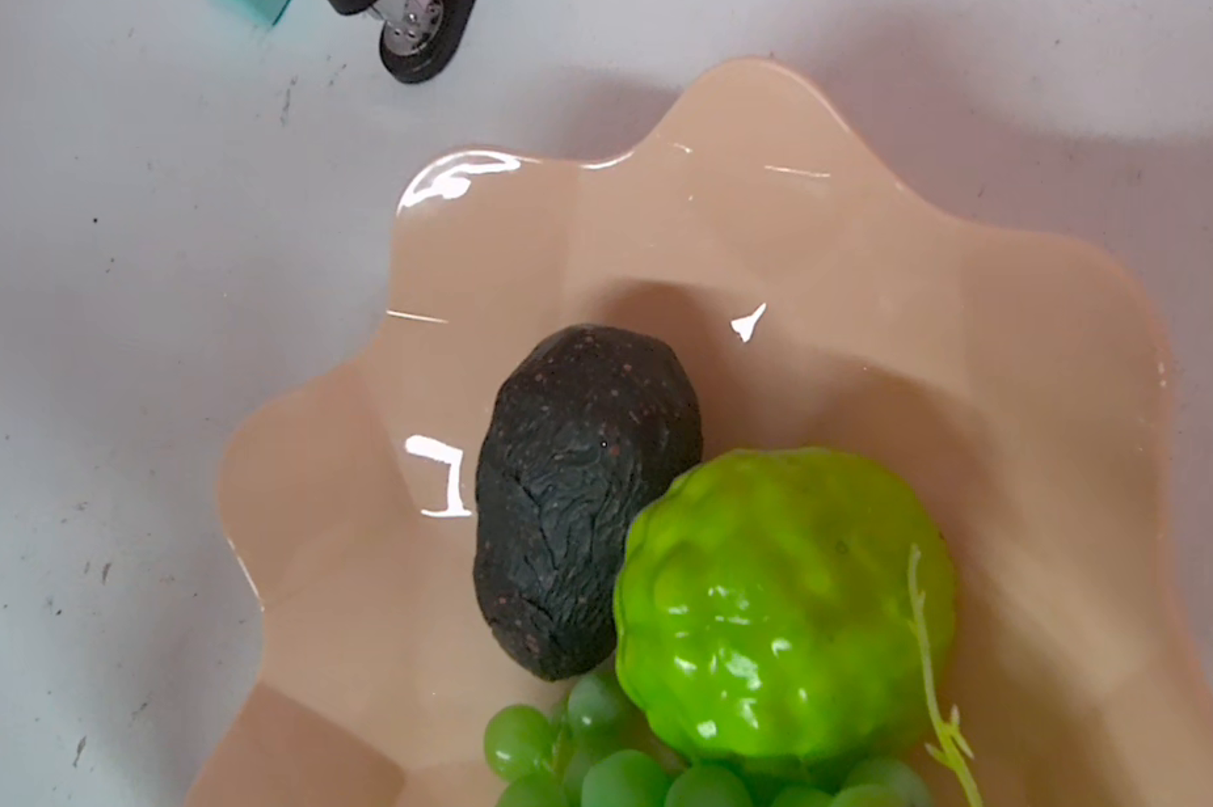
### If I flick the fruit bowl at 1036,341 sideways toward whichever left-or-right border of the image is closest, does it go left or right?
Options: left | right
right

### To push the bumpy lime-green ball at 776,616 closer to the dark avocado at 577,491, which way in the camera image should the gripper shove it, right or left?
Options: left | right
left

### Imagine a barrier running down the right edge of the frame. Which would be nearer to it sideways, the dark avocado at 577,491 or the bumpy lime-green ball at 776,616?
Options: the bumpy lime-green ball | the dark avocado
the bumpy lime-green ball

